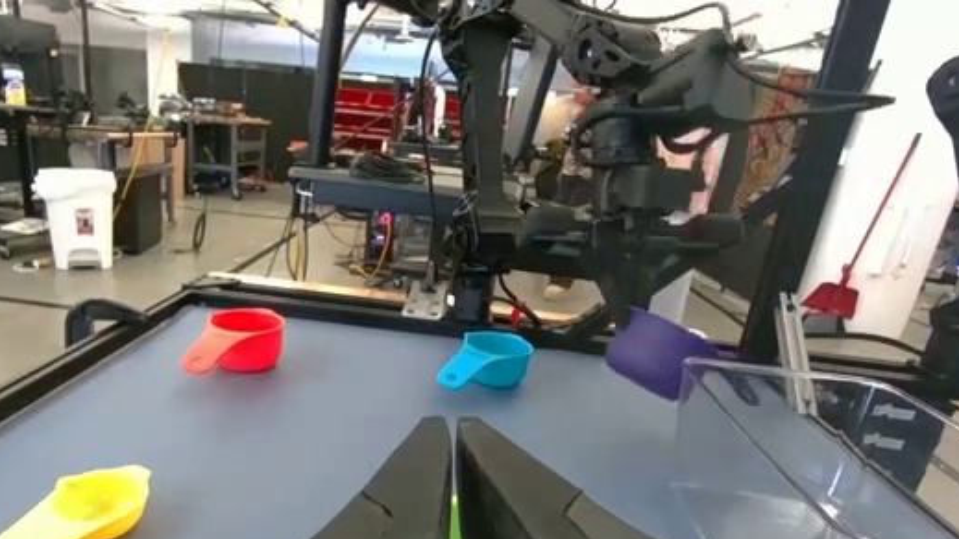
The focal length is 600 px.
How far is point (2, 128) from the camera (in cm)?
364.4
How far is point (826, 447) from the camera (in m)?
0.49
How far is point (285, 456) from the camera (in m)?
0.46
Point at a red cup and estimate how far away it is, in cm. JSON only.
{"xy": [239, 344], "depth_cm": 58.1}
